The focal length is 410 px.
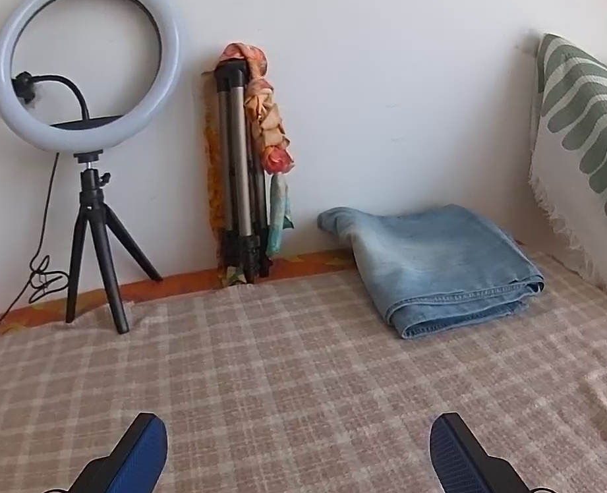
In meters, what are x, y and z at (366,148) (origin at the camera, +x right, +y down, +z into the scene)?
(0.098, -0.155, 0.618)

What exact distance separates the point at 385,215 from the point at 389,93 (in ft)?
0.667

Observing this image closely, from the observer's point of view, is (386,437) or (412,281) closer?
(386,437)

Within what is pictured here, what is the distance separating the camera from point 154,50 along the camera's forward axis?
46.8cm

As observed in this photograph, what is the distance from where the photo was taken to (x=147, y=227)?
1.832 feet

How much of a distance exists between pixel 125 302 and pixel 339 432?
33.5 cm

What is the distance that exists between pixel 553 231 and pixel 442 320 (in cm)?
39.4

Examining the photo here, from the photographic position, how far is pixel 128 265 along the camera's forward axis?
0.566 meters

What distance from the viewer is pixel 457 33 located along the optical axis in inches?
22.95

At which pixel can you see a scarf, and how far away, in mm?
(266,115), 489 mm

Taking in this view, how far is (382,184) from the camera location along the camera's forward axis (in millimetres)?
647

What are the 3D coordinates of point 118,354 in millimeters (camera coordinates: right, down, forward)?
(-208, 115, 408)

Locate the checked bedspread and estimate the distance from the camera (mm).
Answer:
[281,385], 361 mm

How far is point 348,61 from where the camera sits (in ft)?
1.833

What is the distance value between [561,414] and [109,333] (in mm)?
504

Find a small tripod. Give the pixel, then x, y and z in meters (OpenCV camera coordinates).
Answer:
(98, 239), at (-0.246, -0.015, 0.446)

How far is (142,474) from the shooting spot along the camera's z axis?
0.082 m

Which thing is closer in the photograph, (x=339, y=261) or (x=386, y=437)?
(x=386, y=437)

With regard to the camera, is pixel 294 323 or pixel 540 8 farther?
pixel 540 8

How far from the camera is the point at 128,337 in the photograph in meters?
0.438
